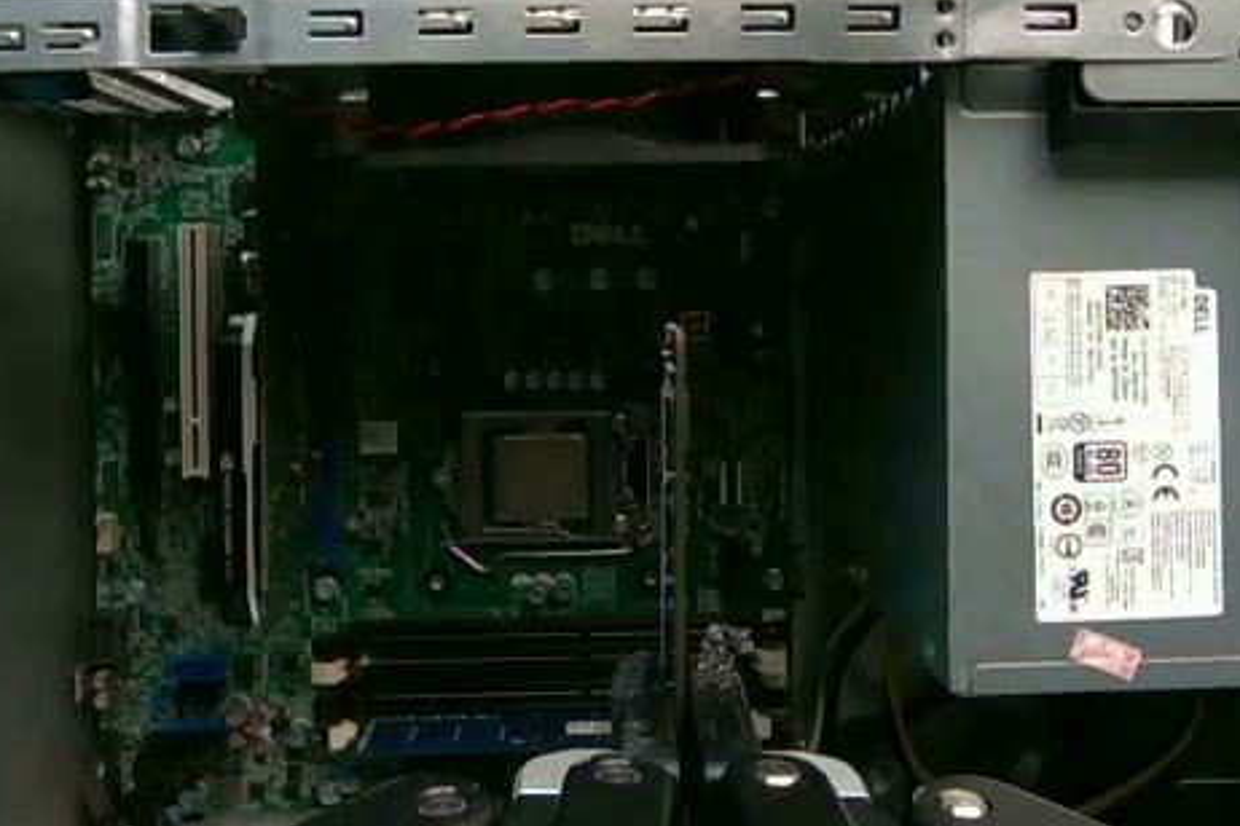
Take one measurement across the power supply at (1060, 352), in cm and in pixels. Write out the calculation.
Actual size ≈ 11.8 cm
Edges: (1060, 154), (1060, 687)
Apparent size = 687 - 154 = 533 px
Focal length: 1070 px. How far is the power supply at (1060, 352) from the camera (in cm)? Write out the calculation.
Distance = focal length * actual size / apparent size = 1070 * 11.8 / 533 = 23.7 cm
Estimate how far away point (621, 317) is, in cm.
37.2
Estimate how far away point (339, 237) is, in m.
0.37
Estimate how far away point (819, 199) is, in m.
0.36
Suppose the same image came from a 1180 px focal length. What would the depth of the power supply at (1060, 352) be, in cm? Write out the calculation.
Distance = focal length * actual size / apparent size = 1180 * 11.8 / 533 = 26.1 cm
